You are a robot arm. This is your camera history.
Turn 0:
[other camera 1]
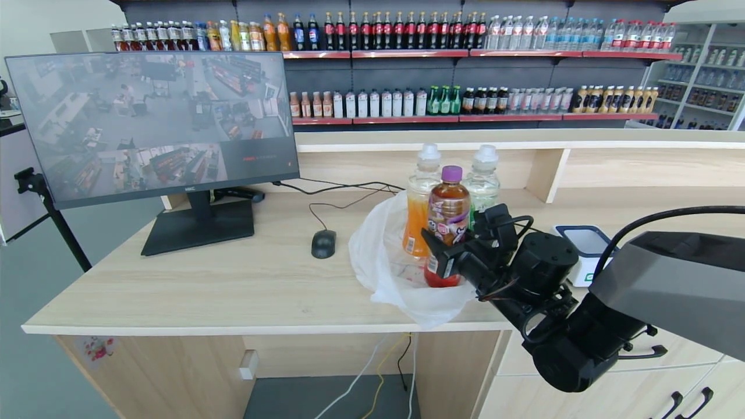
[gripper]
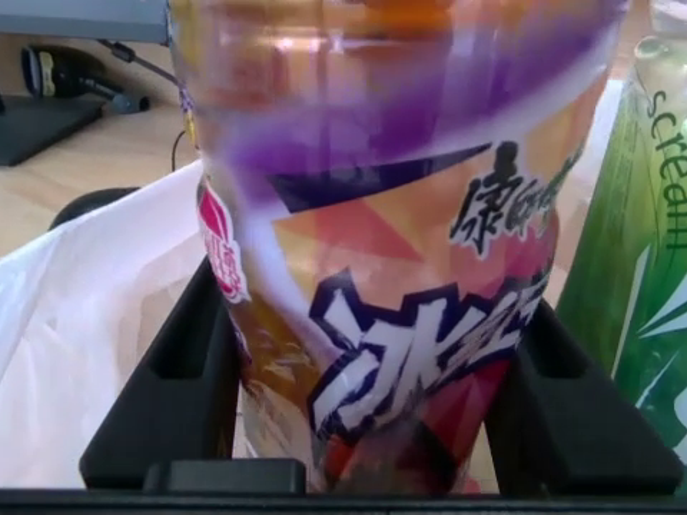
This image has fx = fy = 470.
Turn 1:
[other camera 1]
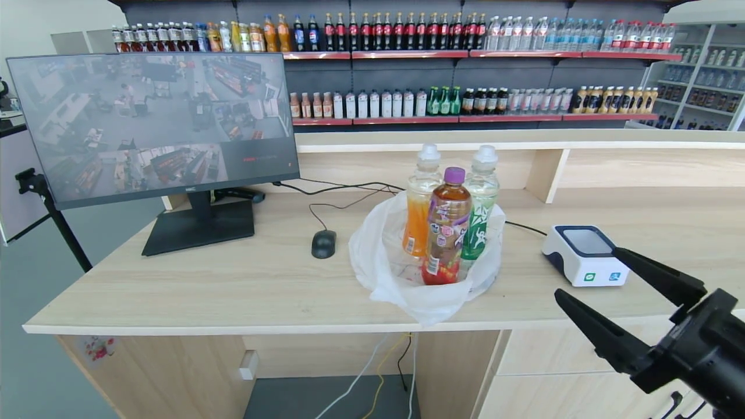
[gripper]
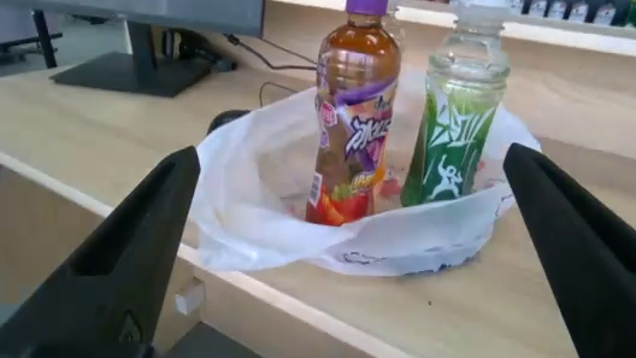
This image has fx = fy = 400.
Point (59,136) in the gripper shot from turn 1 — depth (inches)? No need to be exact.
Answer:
21 inches.
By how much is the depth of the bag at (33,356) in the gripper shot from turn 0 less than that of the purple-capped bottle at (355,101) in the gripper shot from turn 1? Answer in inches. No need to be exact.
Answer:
5 inches.
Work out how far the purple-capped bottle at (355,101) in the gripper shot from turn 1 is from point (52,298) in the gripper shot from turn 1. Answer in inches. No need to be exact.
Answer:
9 inches.
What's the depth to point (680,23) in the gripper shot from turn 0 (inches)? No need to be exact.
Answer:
4 inches.
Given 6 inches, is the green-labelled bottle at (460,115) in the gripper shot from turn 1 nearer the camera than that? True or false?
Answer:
False.
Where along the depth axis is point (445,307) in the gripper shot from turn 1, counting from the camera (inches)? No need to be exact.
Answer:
12 inches.
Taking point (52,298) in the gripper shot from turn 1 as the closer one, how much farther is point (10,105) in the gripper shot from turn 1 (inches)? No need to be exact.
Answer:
21 inches.
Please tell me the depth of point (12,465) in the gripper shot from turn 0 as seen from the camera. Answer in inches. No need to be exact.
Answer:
5 inches.
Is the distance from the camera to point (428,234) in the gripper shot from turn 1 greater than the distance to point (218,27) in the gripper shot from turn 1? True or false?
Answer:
False.
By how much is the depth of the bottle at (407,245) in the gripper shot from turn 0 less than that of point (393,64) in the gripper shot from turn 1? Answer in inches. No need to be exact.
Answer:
9 inches.
